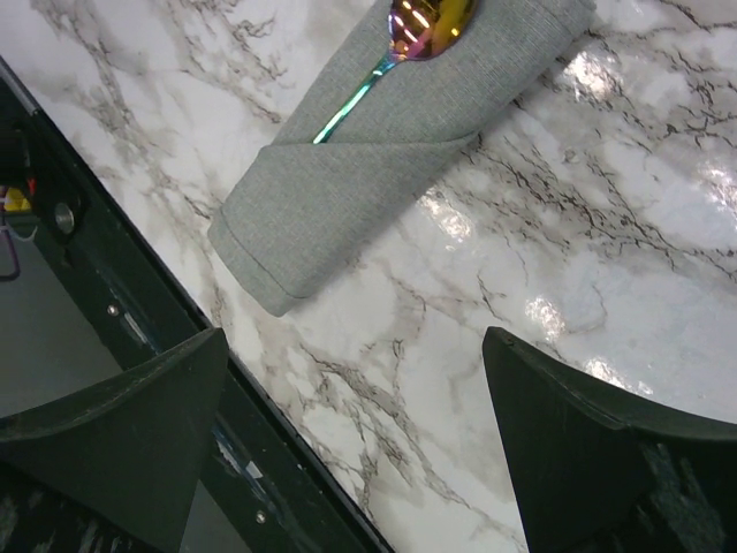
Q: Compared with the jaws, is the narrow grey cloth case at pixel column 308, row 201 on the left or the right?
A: left
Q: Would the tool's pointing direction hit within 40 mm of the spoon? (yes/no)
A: No.
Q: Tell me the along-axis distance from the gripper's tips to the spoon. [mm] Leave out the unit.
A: 147
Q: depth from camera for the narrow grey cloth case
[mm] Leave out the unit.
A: 272
